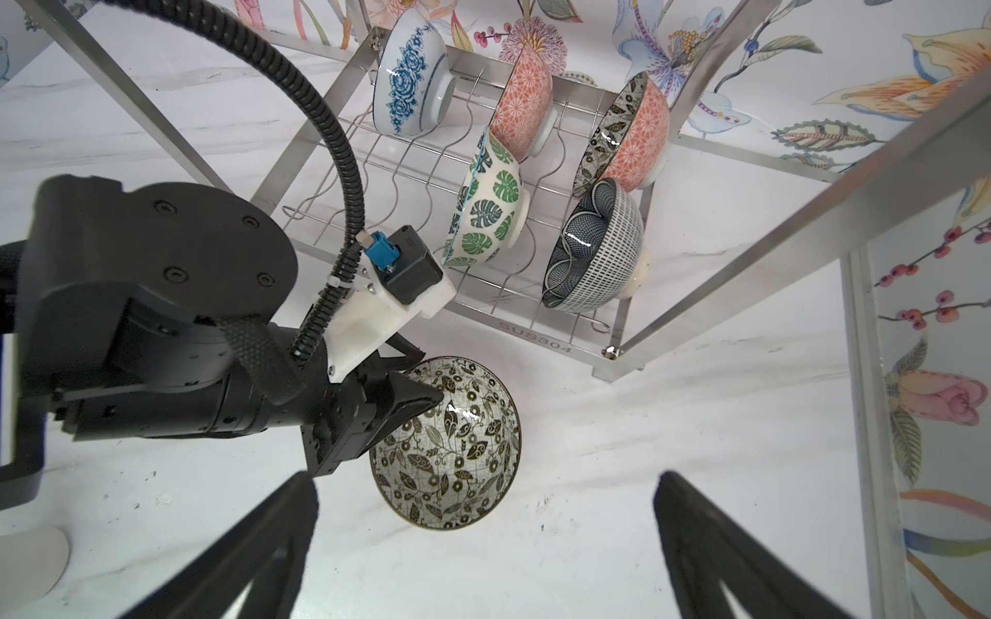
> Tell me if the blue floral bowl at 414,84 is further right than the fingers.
no
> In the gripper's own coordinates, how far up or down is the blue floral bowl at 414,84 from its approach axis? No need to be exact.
11 cm up
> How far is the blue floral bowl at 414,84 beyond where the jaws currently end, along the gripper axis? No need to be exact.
32 cm
